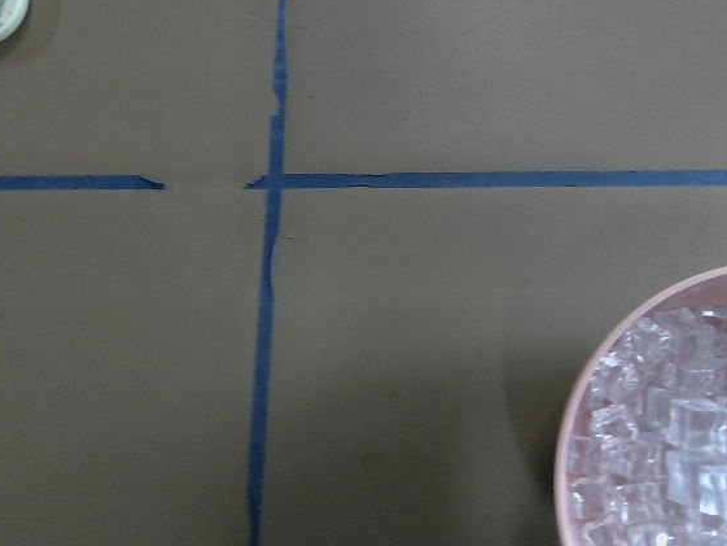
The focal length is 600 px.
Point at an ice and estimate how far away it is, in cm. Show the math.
Location: (700, 422)
Endpoints: (697, 449), (699, 398)
Apparent span = √((699 − 697)² + (449 − 398)²) = 51 px
Physical span ≈ 2.5 cm
Distance = focal length × physical span / apparent span = 600 × 2.5 / 51 = 29.4 cm
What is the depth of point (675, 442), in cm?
30.2
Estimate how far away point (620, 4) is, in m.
0.400
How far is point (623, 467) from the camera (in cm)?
30.7
